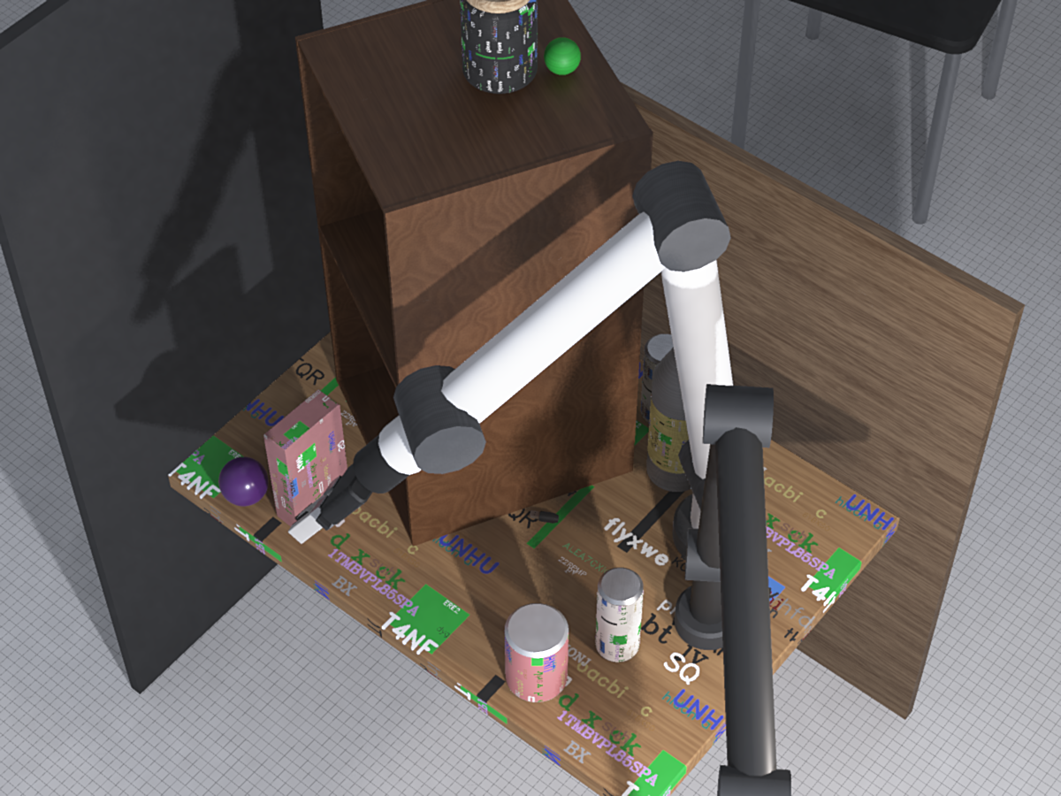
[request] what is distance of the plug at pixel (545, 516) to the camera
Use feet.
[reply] 8.8 ft
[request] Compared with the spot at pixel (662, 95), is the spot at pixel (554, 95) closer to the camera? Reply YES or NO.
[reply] YES
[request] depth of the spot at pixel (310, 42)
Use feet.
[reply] 7.7 ft
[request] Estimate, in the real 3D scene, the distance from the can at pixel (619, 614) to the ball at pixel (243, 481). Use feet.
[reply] 1.7 ft
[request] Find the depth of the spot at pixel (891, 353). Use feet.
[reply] 9.2 ft
